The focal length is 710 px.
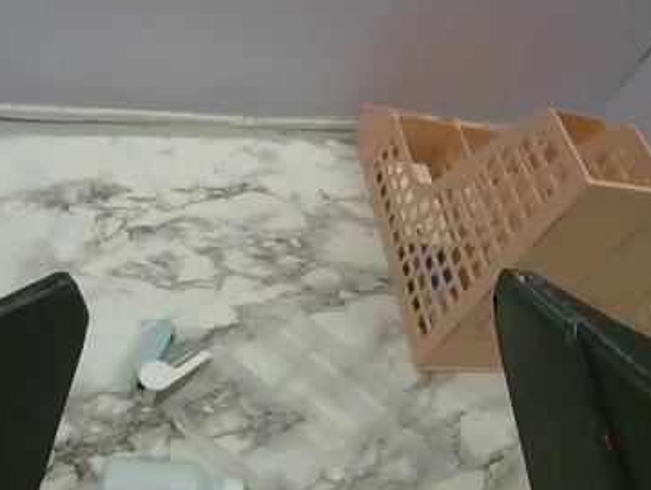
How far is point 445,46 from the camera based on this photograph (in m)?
0.832

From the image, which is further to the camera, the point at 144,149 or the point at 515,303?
the point at 144,149

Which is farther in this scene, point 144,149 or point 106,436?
point 144,149

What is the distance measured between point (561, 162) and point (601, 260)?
10.7 centimetres

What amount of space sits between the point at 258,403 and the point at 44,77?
1.242 ft

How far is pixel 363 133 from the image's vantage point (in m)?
0.835

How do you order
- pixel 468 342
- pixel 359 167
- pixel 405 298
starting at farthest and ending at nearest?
pixel 359 167 > pixel 405 298 > pixel 468 342

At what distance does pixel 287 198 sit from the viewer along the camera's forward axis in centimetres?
75.6

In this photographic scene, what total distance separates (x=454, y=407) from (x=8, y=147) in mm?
486

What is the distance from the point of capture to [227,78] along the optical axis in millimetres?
763

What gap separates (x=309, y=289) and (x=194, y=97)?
0.252 meters

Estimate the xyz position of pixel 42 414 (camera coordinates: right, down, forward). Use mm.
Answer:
(-51, 30, 129)

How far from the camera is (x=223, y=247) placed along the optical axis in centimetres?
68.7

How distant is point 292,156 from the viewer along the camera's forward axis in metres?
0.799

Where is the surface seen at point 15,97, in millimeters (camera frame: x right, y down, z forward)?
(-309, -147, 695)

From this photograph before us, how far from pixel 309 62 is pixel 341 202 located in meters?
0.160

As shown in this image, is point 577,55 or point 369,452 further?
point 577,55

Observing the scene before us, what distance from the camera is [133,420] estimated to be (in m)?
0.558

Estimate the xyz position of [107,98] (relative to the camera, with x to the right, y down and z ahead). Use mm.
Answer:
(-228, -153, 734)

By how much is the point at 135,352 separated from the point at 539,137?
366 mm

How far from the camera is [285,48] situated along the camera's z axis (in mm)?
755

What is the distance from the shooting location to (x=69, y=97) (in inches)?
28.21

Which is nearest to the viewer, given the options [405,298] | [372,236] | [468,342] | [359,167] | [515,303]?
[515,303]
